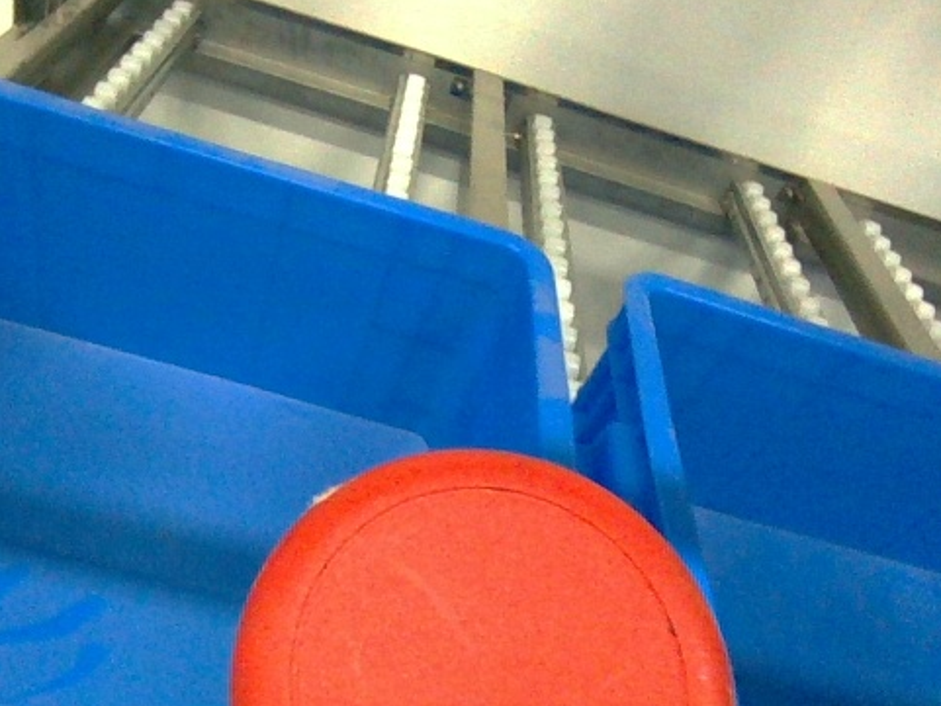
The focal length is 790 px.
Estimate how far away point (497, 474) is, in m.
0.066
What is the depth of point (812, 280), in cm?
97.1
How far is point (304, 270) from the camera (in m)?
0.442
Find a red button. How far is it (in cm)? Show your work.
Position in the image: (486, 675)
Endpoints: (231, 674), (730, 674)
Size in the image = 730 − 231 = 499 px
True size ≈ 4.0 cm
Distance = focal length × true size / size in the image = 790 × 4.0 / 499 = 6.3 cm
